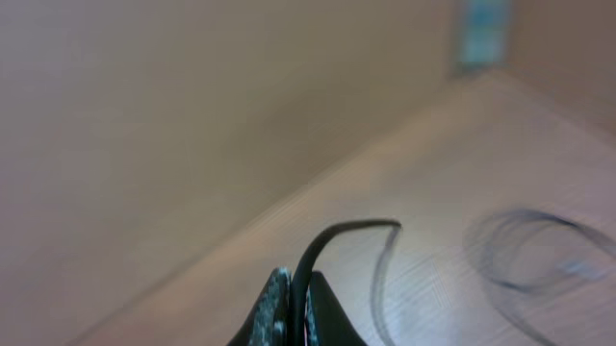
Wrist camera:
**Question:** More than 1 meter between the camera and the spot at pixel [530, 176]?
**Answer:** no

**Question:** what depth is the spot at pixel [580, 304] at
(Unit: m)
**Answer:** 0.402 meters

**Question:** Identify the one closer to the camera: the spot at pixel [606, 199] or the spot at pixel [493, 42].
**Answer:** the spot at pixel [606, 199]

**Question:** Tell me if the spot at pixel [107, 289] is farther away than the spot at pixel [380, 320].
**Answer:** yes

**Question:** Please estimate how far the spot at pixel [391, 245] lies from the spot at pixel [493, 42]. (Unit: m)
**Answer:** 0.438 meters

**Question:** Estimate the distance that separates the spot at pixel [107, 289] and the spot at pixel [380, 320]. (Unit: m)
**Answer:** 0.518 meters

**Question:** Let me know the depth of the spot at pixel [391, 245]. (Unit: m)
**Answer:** 0.528 meters

